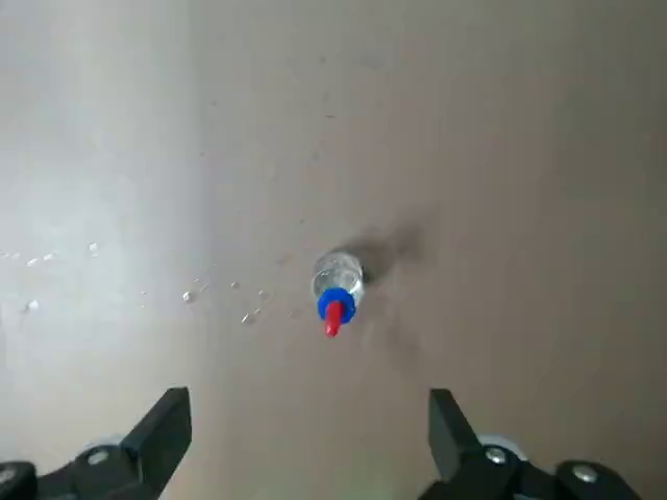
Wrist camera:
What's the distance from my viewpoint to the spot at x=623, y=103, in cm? The camera is 42 cm from the spot at x=623, y=103.
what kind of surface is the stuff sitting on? A plain, smooth, slightly shiny greyish-beige surface with some clear droplets on the left side.
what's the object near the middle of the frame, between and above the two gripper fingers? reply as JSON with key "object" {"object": "small clear bottle with a blue collar and a red tip"}
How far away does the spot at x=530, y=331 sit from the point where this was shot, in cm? 50 cm, roughly.
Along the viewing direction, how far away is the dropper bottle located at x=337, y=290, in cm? Somewhere near 37 cm.
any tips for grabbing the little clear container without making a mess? Grip it gently around the clear body and keep it upright, since squeezing hard or tipping it could spill any liquid inside.
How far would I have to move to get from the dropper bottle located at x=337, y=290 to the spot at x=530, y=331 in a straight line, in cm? Approximately 28 cm.
